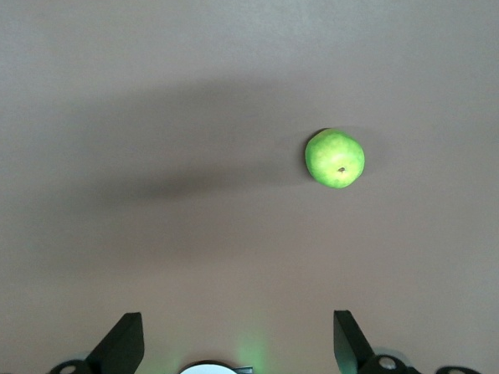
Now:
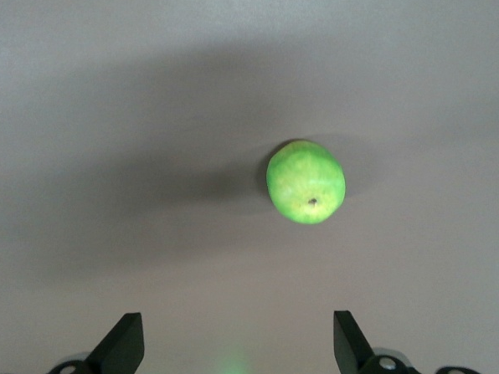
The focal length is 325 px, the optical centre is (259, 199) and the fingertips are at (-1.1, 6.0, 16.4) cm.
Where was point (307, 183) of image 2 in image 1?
[339, 155]
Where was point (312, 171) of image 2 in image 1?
[343, 147]
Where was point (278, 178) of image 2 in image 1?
[318, 151]
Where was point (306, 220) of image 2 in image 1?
[335, 184]
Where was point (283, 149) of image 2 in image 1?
[319, 133]
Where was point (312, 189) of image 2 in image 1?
[342, 160]
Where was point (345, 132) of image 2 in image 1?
[364, 125]
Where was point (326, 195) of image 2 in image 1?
[352, 165]
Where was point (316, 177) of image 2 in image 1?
[346, 151]
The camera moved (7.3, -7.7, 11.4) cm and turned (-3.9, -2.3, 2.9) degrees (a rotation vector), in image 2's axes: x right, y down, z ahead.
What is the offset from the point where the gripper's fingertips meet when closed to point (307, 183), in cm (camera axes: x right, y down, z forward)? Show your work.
Same point in image 1: (339, 155)
Lens distortion: small
Without the rotation = (339, 155) rotated by (3.9, 2.3, -2.9) degrees = (351, 127)
Shift in y = 127 - 183 = -56 px
Pixels from centre = 127 - 199 = -72 px
Depth = (focal length × move down - pixels from centre × move ahead) / shift = (325 × (-7.7) - (-72) × 11.4) / (-56) = (-2502.5 - (-820.8)) / (-56) = -1681.7 / (-56) = 30.0 cm
Right of the camera = (x - centre x) × depth / focal length = (307 - 259) × 30.0 / 325 = 4.4 cm
Down from the camera = (y - centre y) × depth / focal length = (183 - 199) × 30.0 / 325 = -1.5 cm
From the fingertips = (right, down, depth) - fingertips = (4.4, -1.5, 30.0) - (-1.1, 6.0, 16.4) = (5.5, -7.5, 13.6) cm
Would the fingertips close on that exact spot? no
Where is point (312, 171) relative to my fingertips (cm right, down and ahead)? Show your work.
Same point in image 1: (343, 147)
Lens distortion: small
Without the rotation = (343, 147) rotated by (3.9, 2.3, -2.9) degrees = (355, 119)
Shift in y = 119 - 171 = -52 px
Pixels from centre = 119 - 199 = -80 px
Depth = (focal length × move down - pixels from centre × move ahead) / shift = (325 × (-7.7) - (-80) × 11.4) / (-52) = (-2502.5 - (-912)) / (-52) = -1590.5 / (-52) = 30.6 cm
Right of the camera = (x - centre x) × depth / focal length = (312 - 259) × 30.6 / 325 = 5.0 cm
Down from the camera = (y - centre y) × depth / focal length = (171 - 199) × 30.6 / 325 = -2.6 cm
From the fingertips = (right, down, depth) - fingertips = (5.0, -2.6, 30.6) - (-1.1, 6.0, 16.4) = (6.1, -8.6, 14.2) cm
Would the fingertips close on that exact spot? no
